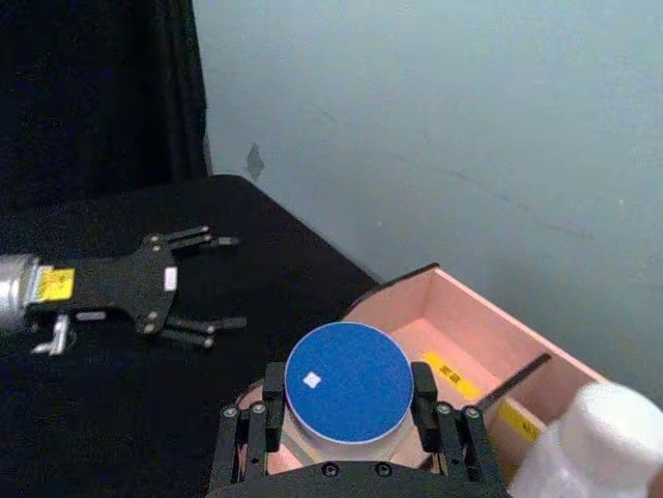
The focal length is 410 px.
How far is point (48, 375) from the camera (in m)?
0.39
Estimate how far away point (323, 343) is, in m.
0.16
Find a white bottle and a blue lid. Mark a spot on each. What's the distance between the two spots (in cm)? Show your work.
White bottle: at (602, 451), depth ≈ 15.9 cm
Blue lid: at (348, 374), depth ≈ 15.2 cm
Difference across the image ≈ 10.6 cm
Depth difference = 15.9 - 15.2 = 0.7 cm
Total distance = √(difference across the image² + depth difference²) = √(10.6² + 0.7²) = 10.6 cm
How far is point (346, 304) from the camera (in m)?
0.51
